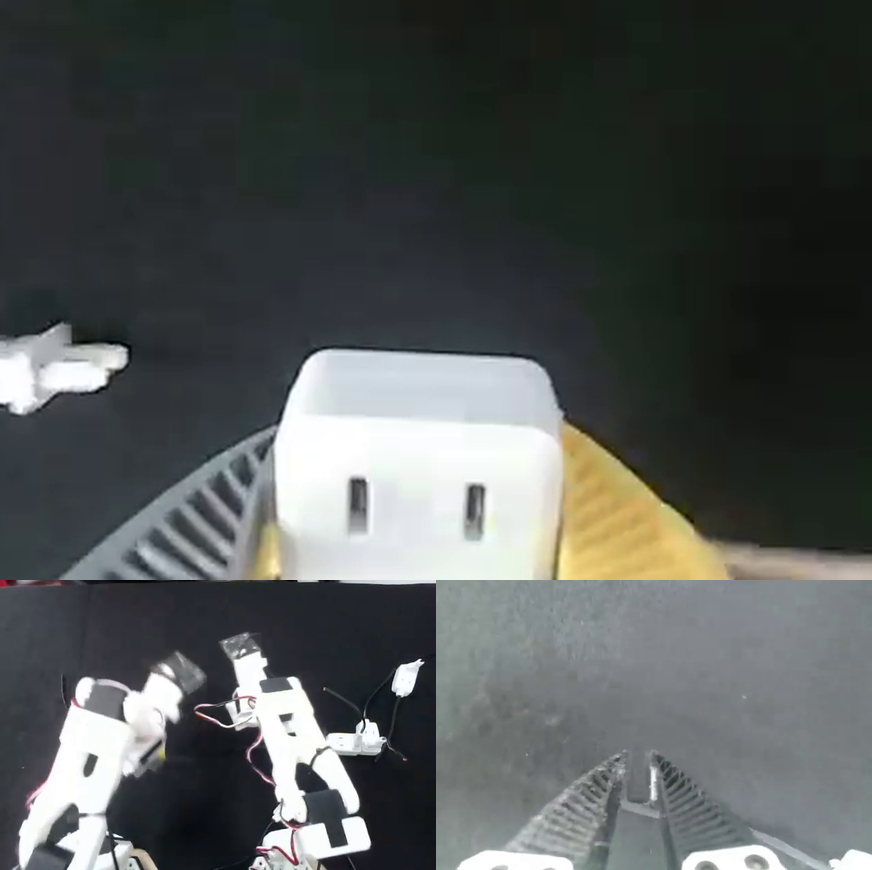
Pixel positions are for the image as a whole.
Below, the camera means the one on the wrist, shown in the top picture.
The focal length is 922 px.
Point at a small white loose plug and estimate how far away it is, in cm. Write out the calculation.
Position in the image: (13, 372)
Edges: (5, 337), (20, 413)
Span in pixels = √((20 − 5)² + (413 − 337)²) = 77 px
Actual span ≈ 2.0 cm
Distance from the camera = focal length × actual span ÷ span in pixels = 922 × 2.0 ÷ 77 = 23.9 cm
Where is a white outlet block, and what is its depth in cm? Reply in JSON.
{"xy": [410, 546], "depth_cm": 11.2}
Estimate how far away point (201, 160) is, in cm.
23.4
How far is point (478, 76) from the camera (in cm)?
22.3
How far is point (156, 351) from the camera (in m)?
0.25
